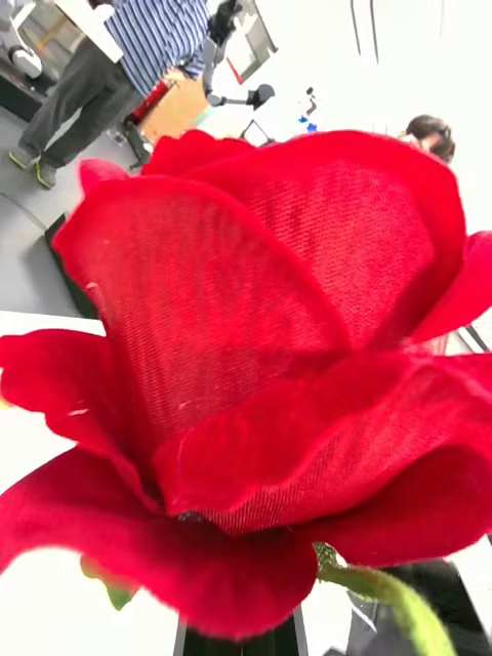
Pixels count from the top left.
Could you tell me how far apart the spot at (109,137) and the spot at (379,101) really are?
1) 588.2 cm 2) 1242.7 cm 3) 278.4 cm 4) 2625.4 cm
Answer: 3)
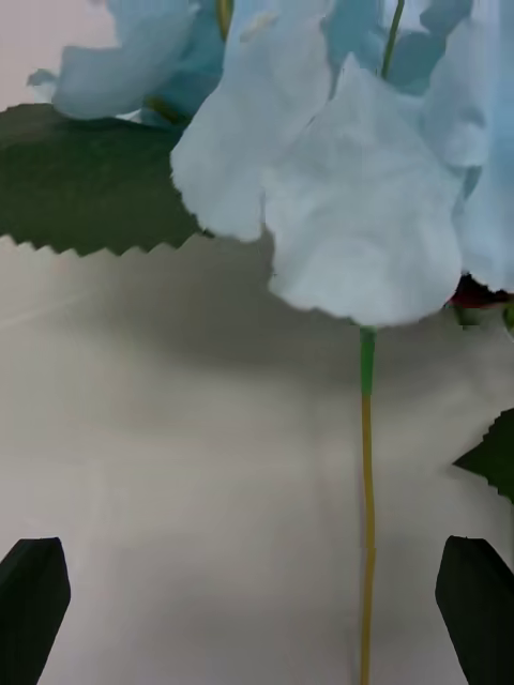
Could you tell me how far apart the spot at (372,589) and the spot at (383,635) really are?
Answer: 2.0 cm
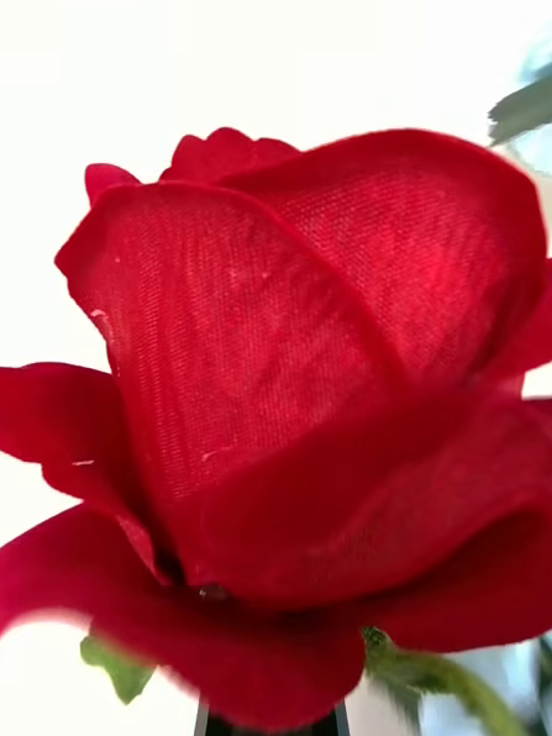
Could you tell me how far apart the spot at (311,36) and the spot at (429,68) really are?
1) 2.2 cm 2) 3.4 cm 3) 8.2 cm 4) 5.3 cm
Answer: 4)
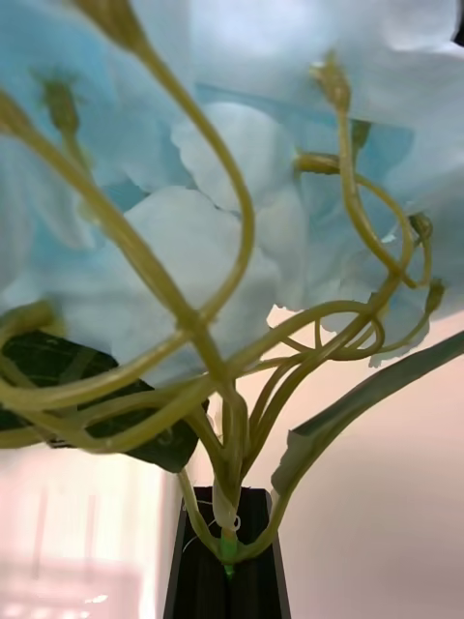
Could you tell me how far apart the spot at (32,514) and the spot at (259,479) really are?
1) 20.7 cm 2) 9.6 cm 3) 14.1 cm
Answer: 1)
